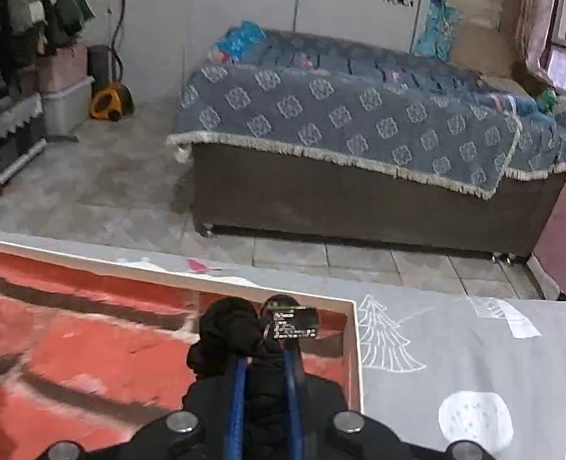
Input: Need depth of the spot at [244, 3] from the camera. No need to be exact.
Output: Along the camera's viewing axis, the spot at [244, 3] is 2.8 m out.
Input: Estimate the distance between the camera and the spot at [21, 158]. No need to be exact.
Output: The camera's distance to the spot at [21, 158] comes out to 1.9 m.
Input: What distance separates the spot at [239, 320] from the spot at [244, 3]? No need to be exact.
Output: Measured point to point, the spot at [239, 320] and the spot at [244, 3] are 3.3 m apart.
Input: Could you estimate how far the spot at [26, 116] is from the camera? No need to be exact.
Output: From the viewpoint of this photo, the spot at [26, 116] is 1.9 m away.
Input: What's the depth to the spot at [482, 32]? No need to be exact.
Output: The picture puts the spot at [482, 32] at a depth of 2.8 m.
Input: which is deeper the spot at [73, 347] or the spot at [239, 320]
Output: Of the spot at [73, 347] and the spot at [239, 320], the one with the larger depth is the spot at [73, 347].
